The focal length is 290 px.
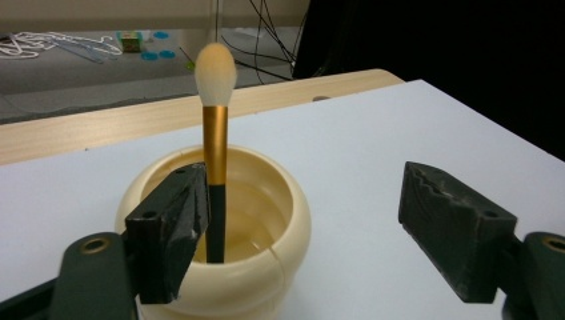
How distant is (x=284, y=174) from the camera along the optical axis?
6.92 inches

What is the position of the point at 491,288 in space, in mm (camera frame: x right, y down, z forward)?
(50, 31, 69)

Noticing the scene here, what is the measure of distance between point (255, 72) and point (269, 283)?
183.8 centimetres

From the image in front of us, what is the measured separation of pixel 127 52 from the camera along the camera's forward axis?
1848 mm

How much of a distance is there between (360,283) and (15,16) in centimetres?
156.0

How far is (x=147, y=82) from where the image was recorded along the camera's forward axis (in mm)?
1637

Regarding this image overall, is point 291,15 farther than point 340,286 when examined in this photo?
Yes

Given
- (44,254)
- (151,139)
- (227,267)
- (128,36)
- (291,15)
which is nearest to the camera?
(227,267)

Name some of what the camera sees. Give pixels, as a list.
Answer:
- cup (280, 226)
- brush (216, 120)

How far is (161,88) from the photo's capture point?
1.612 m

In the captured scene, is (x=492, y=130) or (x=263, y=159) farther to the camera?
(x=492, y=130)

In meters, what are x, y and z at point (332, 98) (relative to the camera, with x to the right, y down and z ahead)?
(0.088, -0.110, 0.510)

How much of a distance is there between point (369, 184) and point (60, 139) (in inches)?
13.97

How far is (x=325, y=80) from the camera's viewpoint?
55.7 cm

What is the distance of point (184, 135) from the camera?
13.19 inches

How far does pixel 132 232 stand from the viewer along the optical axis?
65mm

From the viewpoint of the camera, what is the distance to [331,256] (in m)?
0.252

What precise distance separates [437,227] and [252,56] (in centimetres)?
209.6
